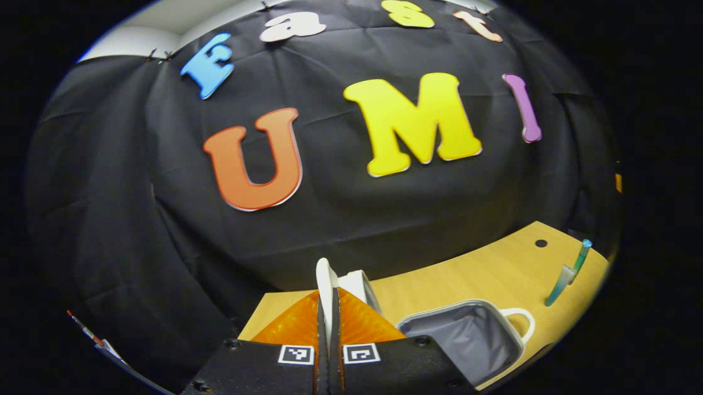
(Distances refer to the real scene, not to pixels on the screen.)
- distance from the point at (242, 302) to the point at (347, 326): 0.705 m
- direct distance the point at (315, 141)–the point at (210, 181): 0.341 m
- measured depth of the point at (376, 133): 0.481 m
- camera-nearest of the point at (214, 138) and the point at (242, 302): the point at (214, 138)
- Euclidean the point at (214, 138)–the point at (376, 133): 0.464 m
